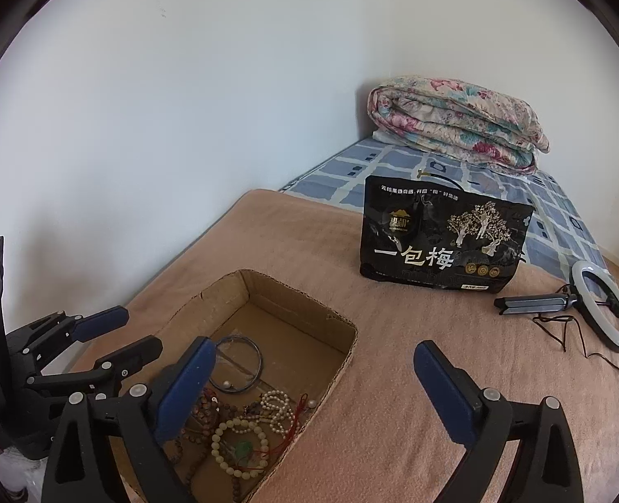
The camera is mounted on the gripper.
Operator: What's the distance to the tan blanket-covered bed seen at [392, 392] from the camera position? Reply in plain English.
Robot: The depth is 22.6 centimeters.
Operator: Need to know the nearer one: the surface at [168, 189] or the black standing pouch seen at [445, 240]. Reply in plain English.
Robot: It looks like the black standing pouch seen at [445, 240] is nearer.
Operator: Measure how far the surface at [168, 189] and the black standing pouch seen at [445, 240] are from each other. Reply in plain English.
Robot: Straight line: 43.4 centimeters.
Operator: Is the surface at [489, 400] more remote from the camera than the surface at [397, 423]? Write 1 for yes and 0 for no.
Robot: 0
